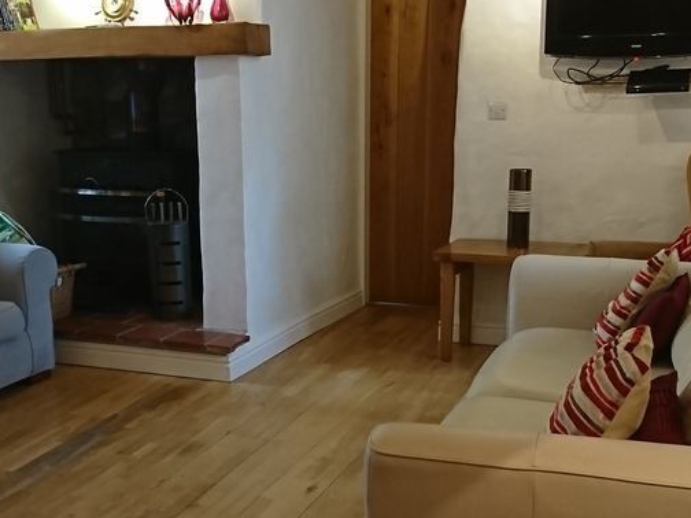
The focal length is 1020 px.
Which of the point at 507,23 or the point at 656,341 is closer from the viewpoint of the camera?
the point at 656,341

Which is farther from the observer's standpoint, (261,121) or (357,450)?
(261,121)

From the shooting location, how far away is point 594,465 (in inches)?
76.9

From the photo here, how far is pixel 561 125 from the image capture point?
500 cm

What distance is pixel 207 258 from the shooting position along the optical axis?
4.91 meters

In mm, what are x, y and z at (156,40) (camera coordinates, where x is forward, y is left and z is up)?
(4672, 868, 998)

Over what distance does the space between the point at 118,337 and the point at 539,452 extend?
10.7 ft

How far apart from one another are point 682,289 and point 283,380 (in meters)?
2.20

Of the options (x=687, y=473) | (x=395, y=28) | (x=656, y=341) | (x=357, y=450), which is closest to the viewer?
(x=687, y=473)

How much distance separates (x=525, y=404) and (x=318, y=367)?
87.4 inches

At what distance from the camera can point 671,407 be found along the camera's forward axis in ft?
7.29

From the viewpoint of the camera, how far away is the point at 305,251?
5.47m

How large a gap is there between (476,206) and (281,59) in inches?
47.9

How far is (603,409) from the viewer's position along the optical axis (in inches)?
86.1

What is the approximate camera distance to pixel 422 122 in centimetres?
591

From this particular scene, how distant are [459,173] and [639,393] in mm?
3129

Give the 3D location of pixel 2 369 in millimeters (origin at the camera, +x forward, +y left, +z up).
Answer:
(4369, 1512, -485)

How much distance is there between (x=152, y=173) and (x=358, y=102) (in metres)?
1.36

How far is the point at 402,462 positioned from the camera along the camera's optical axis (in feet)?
6.61

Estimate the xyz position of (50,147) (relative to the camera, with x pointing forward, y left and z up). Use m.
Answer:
(5.77, 1.69, 0.64)

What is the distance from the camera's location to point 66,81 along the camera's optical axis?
17.9ft

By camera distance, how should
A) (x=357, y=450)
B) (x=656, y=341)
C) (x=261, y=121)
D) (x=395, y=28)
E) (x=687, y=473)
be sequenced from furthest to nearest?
(x=395, y=28) > (x=261, y=121) > (x=357, y=450) > (x=656, y=341) > (x=687, y=473)

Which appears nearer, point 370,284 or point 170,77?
point 170,77
